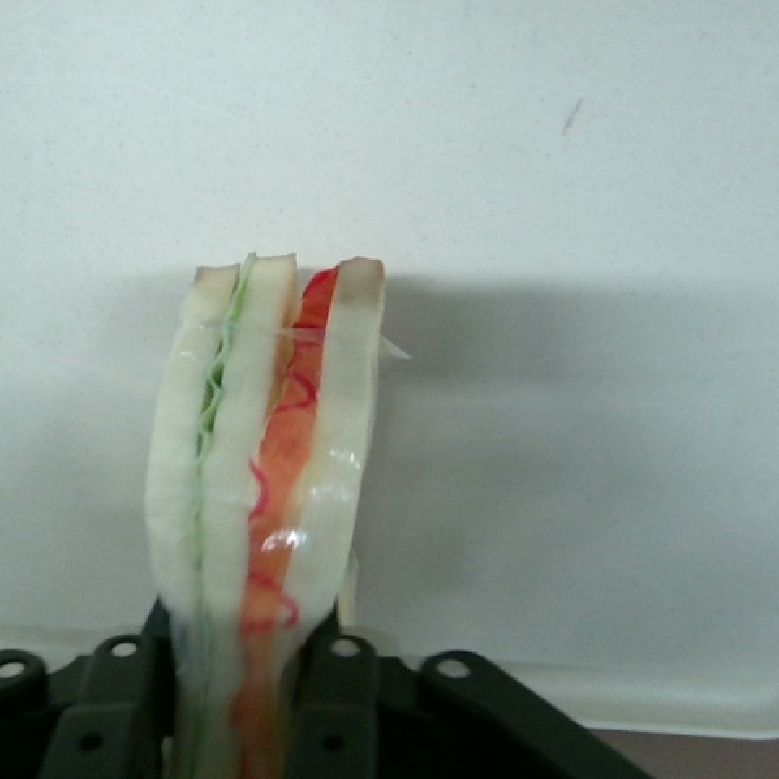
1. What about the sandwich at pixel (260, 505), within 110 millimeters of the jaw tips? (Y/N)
Y
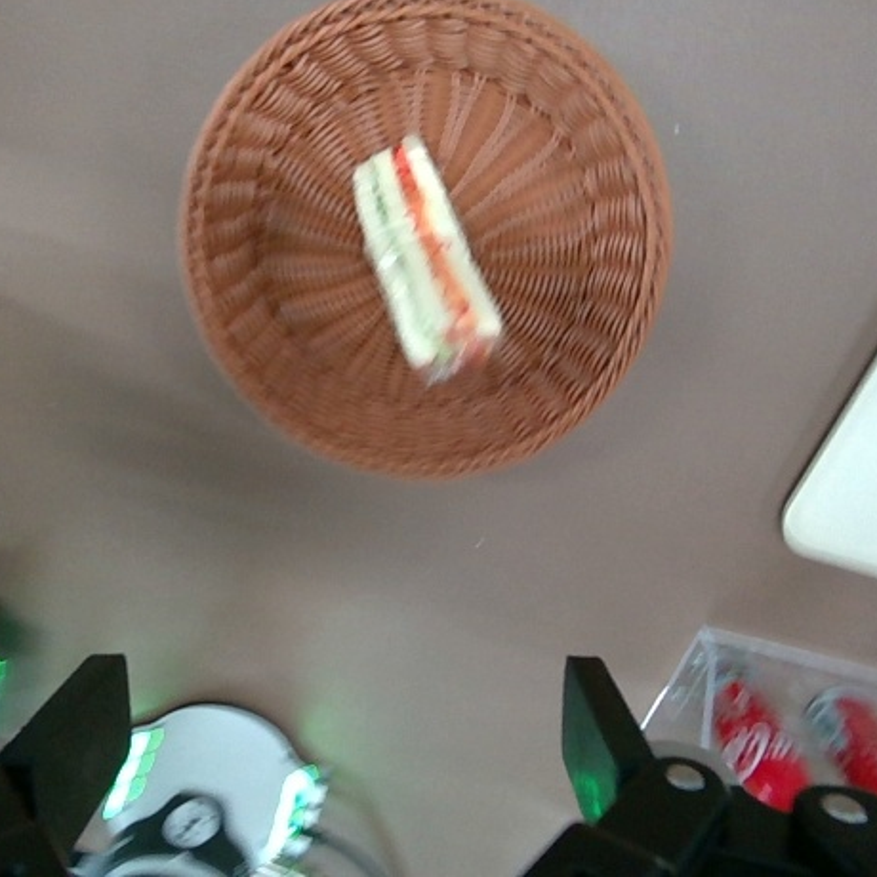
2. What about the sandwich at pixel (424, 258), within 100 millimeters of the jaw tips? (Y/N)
N
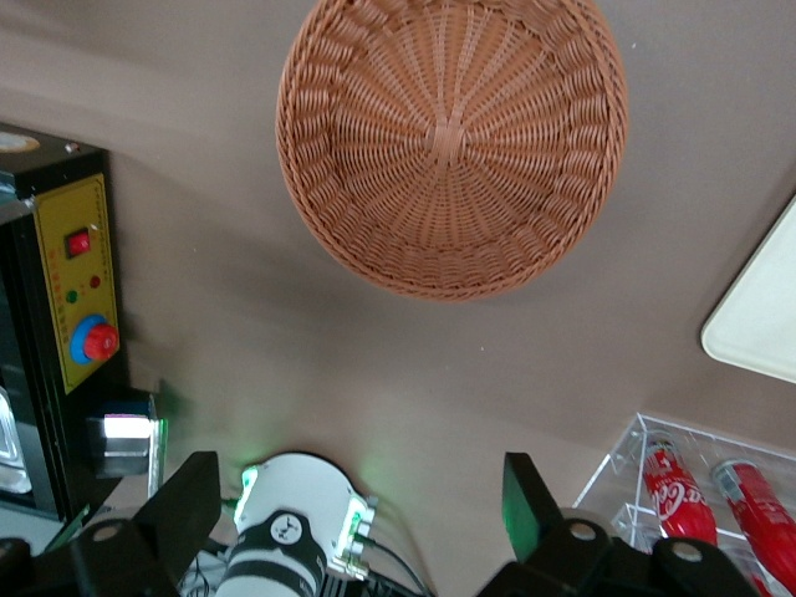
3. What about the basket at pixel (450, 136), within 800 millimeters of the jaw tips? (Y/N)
Y
